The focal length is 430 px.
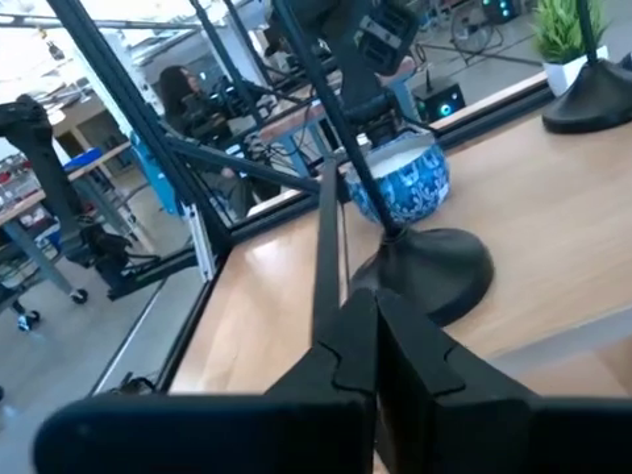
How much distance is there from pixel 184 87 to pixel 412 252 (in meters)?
2.460

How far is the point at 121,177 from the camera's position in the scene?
556.8 centimetres

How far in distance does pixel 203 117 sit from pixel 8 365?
9.478 ft

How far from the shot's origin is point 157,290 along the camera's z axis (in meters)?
3.535

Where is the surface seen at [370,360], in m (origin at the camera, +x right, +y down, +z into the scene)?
(0.009, 0.020, 0.069)

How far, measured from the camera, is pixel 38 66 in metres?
4.474

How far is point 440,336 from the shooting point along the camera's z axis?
0.248 ft

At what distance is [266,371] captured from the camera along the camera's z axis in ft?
1.478

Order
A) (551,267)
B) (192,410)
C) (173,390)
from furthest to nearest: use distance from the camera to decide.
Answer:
(173,390), (551,267), (192,410)

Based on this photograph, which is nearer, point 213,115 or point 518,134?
point 518,134

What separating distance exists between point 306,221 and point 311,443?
0.732 meters

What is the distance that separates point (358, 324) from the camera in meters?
0.082

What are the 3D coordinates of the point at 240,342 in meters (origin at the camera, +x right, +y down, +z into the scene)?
(-0.091, 0.129, 0.525)

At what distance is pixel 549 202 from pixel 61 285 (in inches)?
182.93

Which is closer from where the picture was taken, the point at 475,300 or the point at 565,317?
the point at 565,317

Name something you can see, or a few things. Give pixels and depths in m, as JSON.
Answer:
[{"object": "blue-patterned jar", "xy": [403, 183], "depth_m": 0.234}]

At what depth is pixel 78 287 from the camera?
436.0 cm

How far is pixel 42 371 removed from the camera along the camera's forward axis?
3.150 meters
